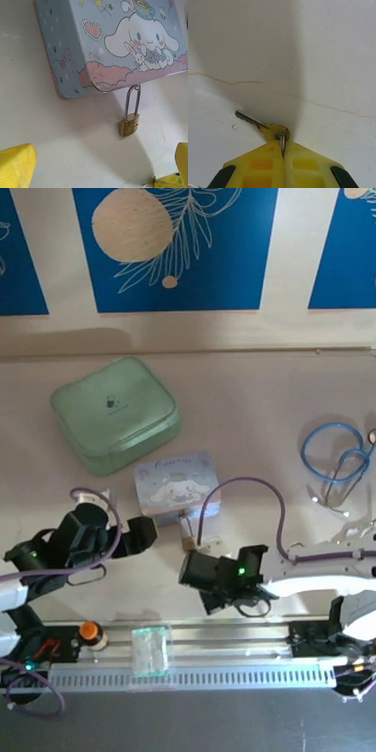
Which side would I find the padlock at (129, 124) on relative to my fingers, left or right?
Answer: Right
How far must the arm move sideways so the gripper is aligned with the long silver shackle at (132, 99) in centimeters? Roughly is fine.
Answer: Right 4 centimeters
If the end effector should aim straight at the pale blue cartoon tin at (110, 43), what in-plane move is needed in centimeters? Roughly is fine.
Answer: Right 0 centimeters, up 5 centimeters
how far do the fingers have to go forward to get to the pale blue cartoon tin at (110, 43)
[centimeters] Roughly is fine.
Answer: Around 7 centimeters
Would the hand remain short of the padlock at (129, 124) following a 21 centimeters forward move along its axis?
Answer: No
